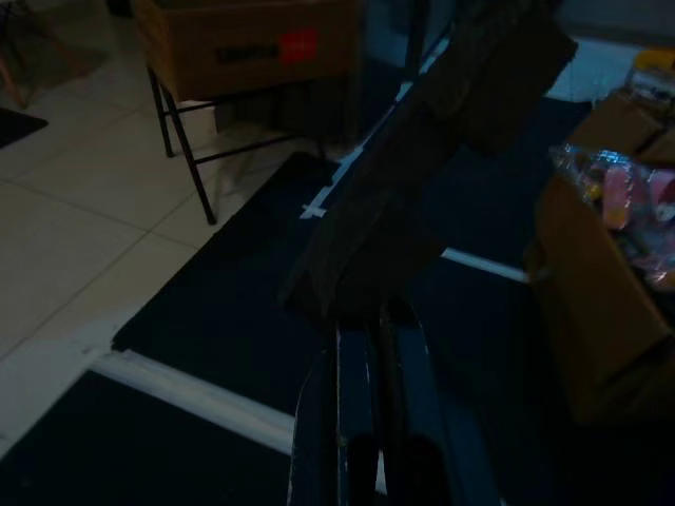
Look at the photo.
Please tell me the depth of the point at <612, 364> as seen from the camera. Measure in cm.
66.0
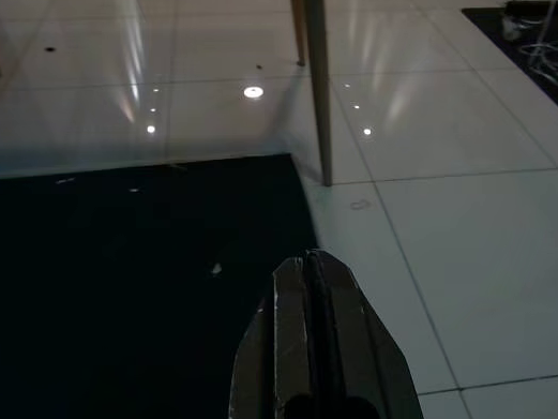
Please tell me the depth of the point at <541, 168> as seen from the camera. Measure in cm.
117.1
